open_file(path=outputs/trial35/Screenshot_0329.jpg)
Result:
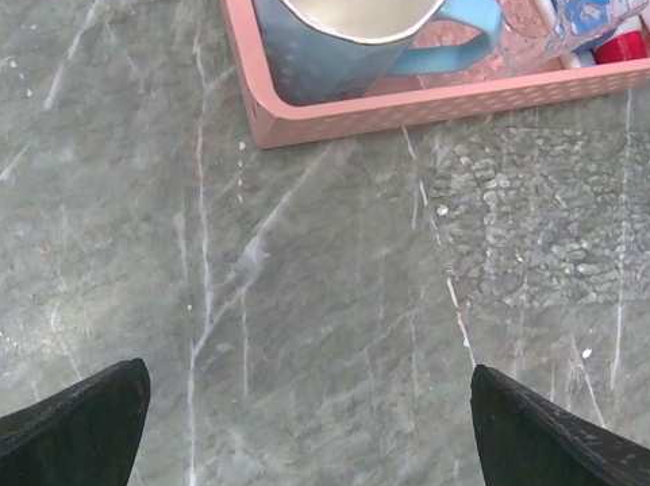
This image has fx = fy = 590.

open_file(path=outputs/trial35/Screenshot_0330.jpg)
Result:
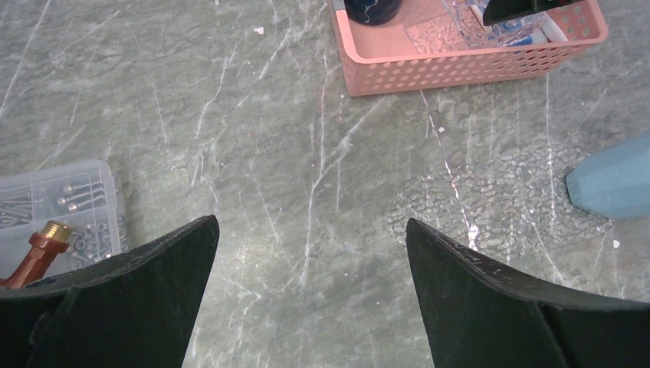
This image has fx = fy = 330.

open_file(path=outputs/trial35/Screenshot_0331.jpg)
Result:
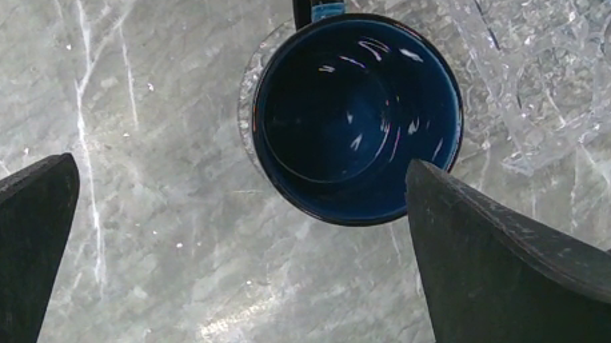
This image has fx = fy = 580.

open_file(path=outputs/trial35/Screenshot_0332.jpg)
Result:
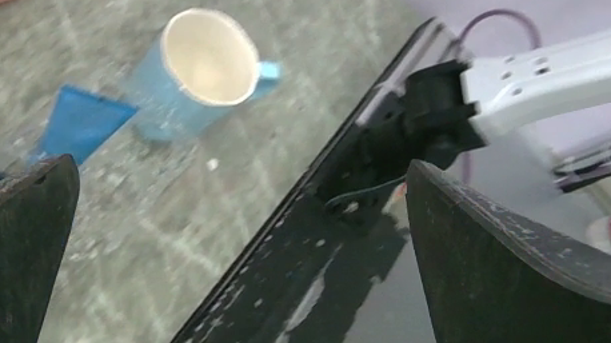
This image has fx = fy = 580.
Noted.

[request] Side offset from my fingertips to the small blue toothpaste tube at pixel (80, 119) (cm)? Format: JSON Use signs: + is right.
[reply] {"right_cm": -10.4}
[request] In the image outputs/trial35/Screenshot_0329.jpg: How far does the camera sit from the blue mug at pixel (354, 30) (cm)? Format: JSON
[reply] {"result_cm": 23.8}
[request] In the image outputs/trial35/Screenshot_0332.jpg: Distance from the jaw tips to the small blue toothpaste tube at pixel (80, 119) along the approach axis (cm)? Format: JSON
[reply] {"result_cm": 12.8}
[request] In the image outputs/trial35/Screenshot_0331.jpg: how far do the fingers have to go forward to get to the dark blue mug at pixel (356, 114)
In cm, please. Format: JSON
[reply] {"result_cm": 11.5}
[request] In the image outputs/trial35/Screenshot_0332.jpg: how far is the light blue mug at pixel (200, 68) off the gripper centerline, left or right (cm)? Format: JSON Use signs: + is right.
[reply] {"right_cm": -4.9}
